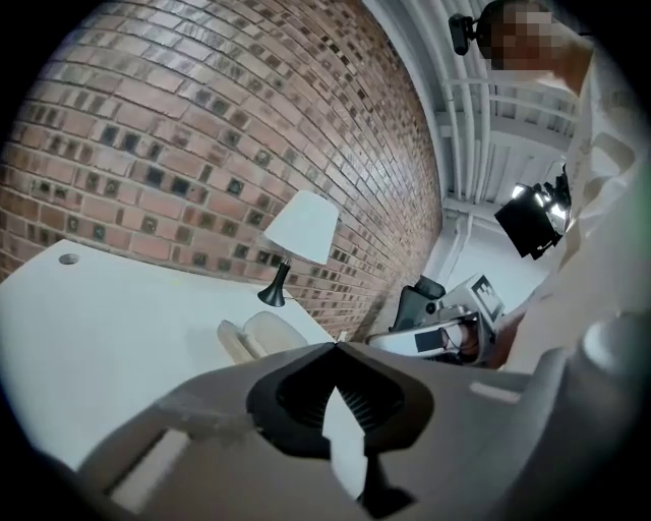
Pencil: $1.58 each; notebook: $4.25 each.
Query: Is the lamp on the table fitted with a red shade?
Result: No, the lamp's shade is white.
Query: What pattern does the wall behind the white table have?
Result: It has a brick pattern, with reddish-brown bricks and smaller dark ones scattered among them.
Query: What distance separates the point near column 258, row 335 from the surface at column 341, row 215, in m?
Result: Approximately 0.602 m
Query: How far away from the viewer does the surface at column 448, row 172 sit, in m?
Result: Approximately 1.665 m
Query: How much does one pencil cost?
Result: One pencil costs $1.58.
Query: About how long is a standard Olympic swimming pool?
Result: A standard Olympic swimming pool is 50 metres long.
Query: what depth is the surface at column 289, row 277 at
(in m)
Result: Approximately 0.648 m
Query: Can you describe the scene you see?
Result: I see a white table with a lamp on it in front of a curved-looking brick wall. A person in light clothing is on the right, beneath a white ceiling with pipes and a black light fixture. More furniture and equipment can be seen in the background, and part of a gripper fills the bottom of the view.
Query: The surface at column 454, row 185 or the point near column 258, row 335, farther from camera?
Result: The surface at column 454, row 185
